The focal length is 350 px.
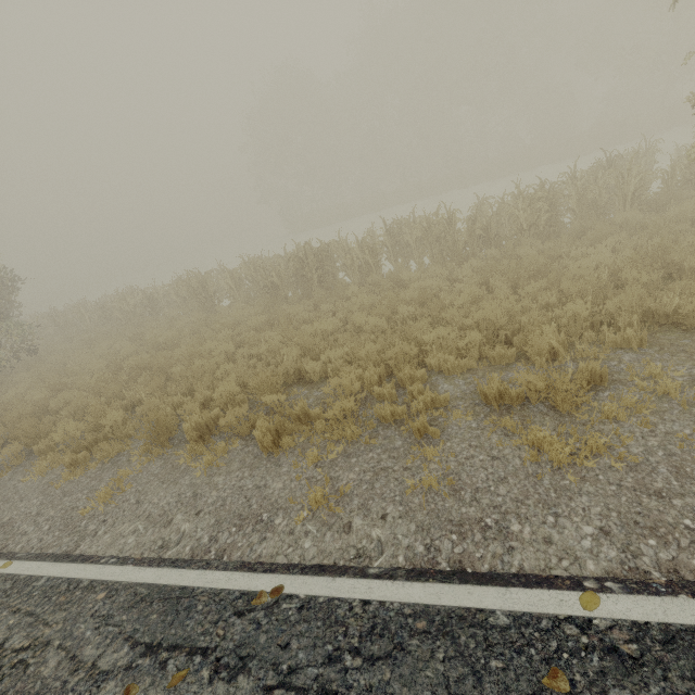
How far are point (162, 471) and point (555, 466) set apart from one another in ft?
18.3

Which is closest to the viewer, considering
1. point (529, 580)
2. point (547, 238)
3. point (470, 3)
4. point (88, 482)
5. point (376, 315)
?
point (529, 580)

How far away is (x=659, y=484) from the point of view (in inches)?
123

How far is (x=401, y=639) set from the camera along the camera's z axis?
8.30ft

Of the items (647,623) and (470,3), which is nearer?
(647,623)

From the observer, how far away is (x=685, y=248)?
269 inches

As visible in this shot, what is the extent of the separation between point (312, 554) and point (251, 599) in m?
0.65

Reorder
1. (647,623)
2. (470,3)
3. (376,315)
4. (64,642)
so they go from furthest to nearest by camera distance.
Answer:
(470,3) > (376,315) > (64,642) > (647,623)

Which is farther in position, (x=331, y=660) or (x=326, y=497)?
(x=326, y=497)

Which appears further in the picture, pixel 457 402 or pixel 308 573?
pixel 457 402

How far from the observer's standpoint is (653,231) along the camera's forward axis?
7.74 metres

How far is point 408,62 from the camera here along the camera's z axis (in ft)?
104

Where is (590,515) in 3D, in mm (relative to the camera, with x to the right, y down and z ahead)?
(2144, 1482, 3070)

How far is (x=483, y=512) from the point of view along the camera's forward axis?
11.1 ft

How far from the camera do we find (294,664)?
257 centimetres

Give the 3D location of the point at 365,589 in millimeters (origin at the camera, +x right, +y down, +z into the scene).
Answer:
(151, 2038, 2932)

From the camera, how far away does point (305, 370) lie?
7.24 m

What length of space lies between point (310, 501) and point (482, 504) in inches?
75.3

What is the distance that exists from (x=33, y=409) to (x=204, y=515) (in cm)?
817

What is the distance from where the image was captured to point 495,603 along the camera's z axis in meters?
2.57
